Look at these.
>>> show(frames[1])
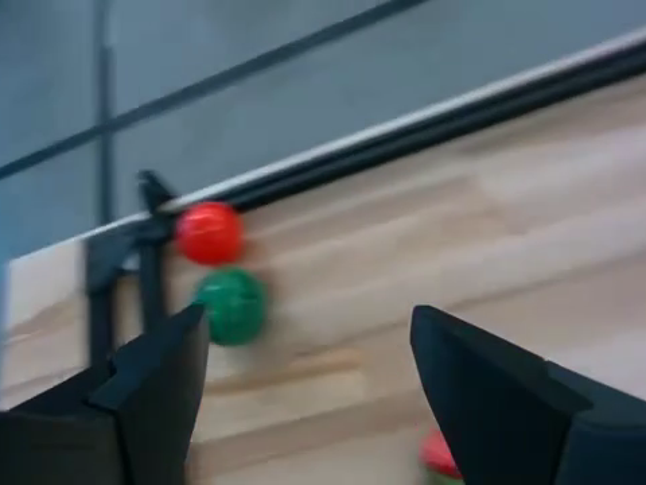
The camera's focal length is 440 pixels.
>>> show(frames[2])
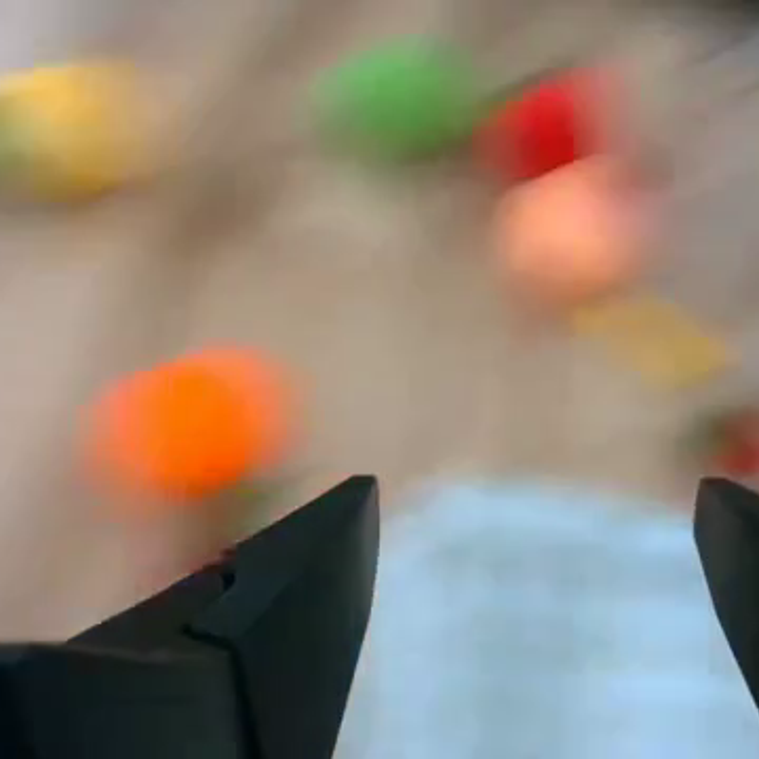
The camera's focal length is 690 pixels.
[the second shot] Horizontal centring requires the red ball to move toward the left.
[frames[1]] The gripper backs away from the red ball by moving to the right.
